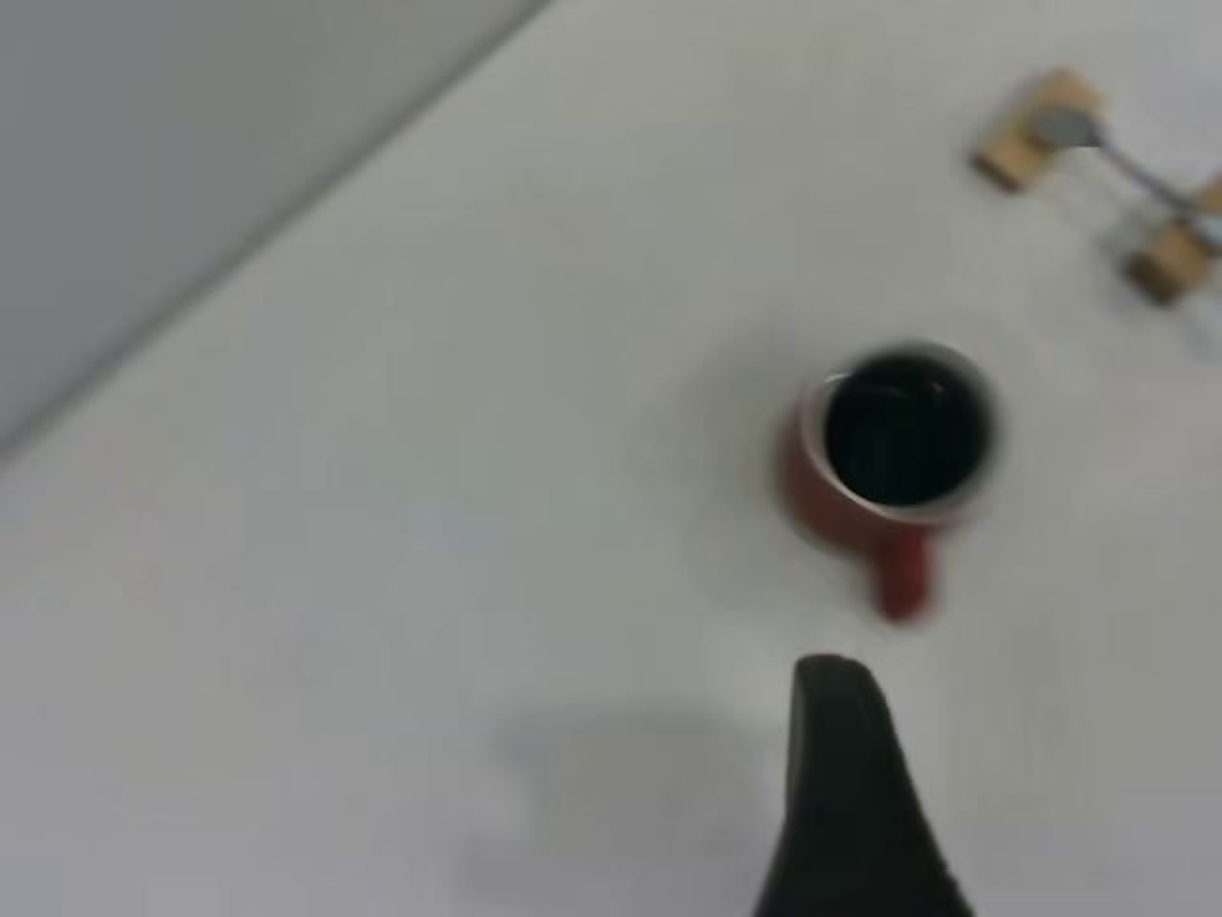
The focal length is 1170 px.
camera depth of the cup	20.9 inches.
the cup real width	3.2 inches.
